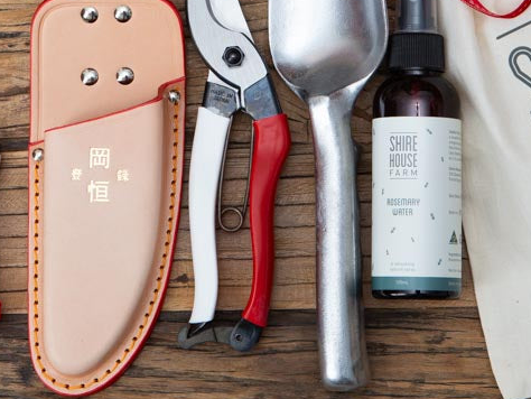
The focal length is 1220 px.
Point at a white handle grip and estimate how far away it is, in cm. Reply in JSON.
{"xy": [206, 207], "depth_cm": 60.6}
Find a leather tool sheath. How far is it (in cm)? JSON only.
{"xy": [102, 170], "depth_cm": 61.1}
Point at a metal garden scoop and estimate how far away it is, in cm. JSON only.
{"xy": [327, 47], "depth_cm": 61.0}
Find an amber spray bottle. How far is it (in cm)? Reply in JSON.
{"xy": [416, 159], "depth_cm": 58.3}
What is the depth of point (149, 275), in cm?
61.1
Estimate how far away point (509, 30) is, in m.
0.609
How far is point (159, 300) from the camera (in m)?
0.613
